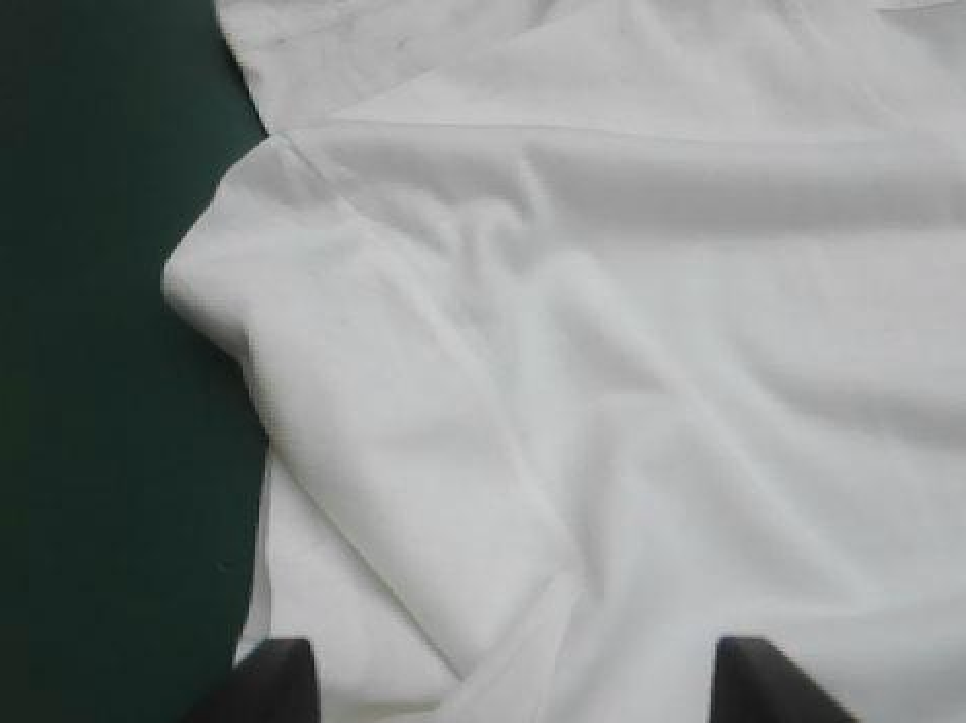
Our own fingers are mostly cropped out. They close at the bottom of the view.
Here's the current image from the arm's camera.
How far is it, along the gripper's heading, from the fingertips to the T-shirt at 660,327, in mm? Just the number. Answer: 172
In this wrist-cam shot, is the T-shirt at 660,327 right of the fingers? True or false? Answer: true
